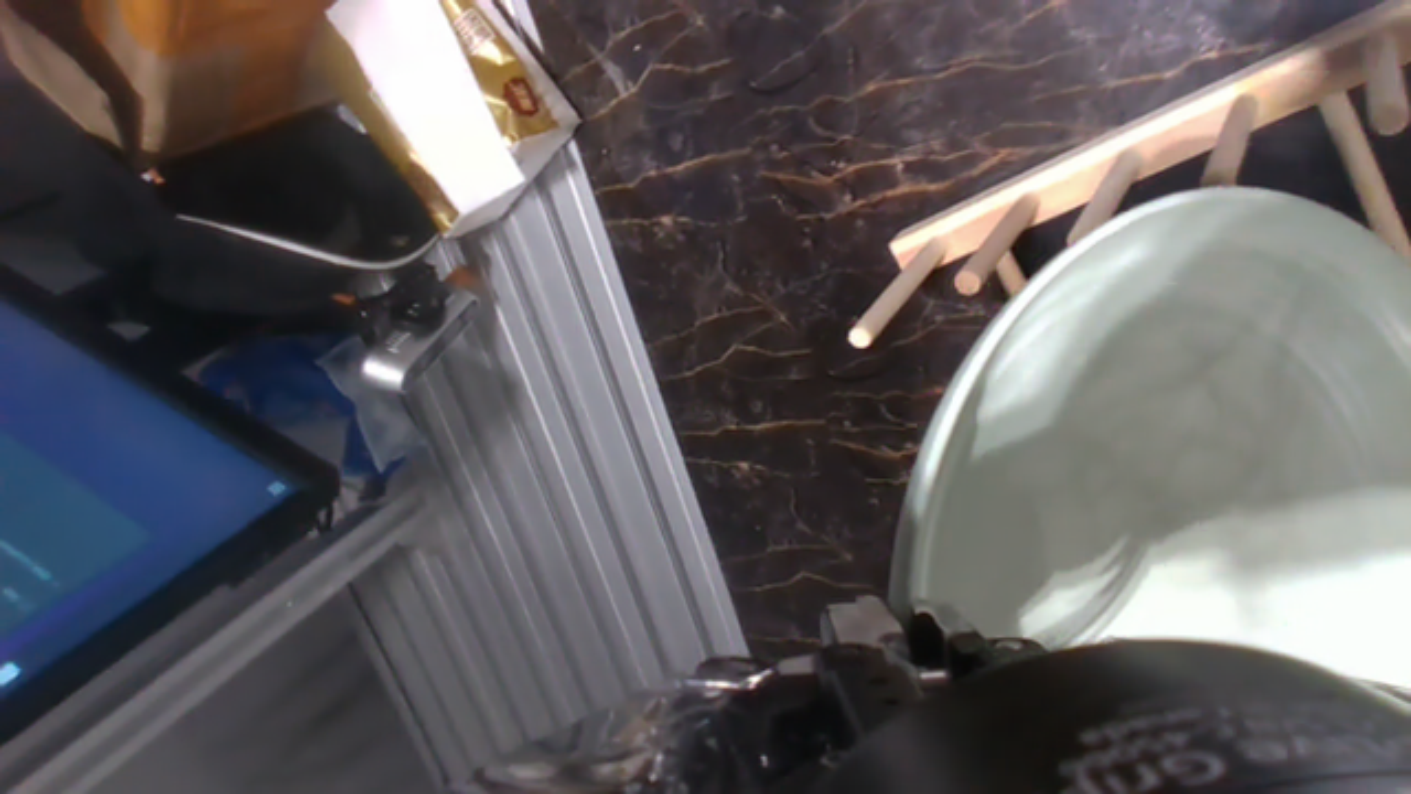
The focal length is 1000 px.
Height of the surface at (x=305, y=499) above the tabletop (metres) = 0.19
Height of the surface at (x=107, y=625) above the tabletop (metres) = 0.28
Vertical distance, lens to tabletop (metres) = 0.42
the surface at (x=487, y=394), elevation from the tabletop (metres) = 0.00
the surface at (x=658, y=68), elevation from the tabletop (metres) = 0.00
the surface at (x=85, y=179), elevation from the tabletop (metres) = 0.16
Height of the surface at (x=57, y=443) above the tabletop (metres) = 0.23
